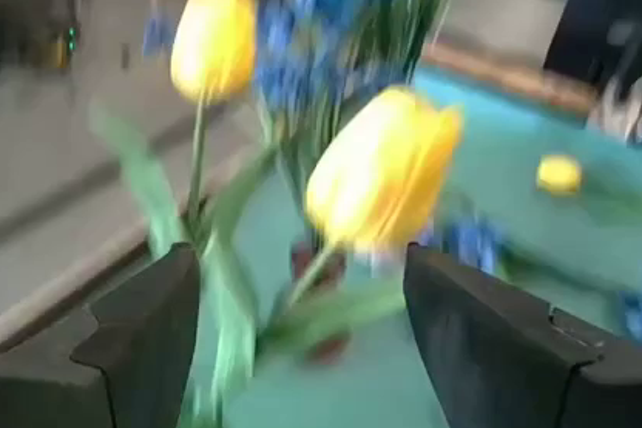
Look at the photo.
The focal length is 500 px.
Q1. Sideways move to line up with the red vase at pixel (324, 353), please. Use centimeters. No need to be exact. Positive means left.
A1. -4

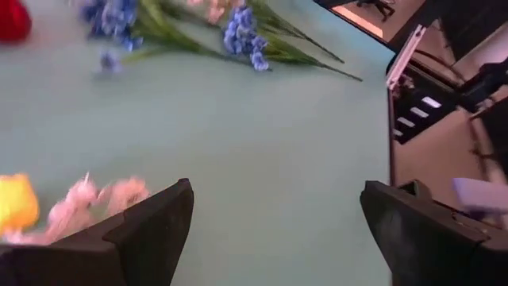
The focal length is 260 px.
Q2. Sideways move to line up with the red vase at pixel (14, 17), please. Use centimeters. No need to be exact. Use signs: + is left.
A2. +28

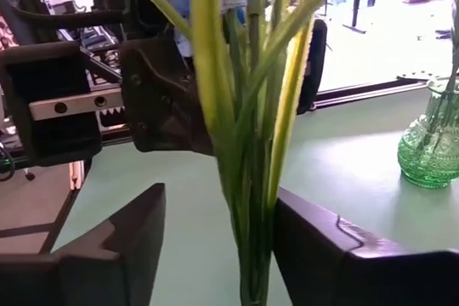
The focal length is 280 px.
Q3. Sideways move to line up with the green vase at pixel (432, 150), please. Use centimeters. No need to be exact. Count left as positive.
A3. -28

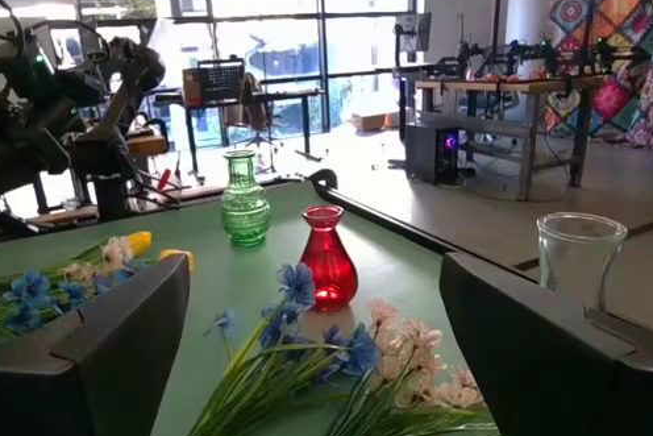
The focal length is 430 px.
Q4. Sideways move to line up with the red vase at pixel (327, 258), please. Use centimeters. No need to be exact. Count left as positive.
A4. -3

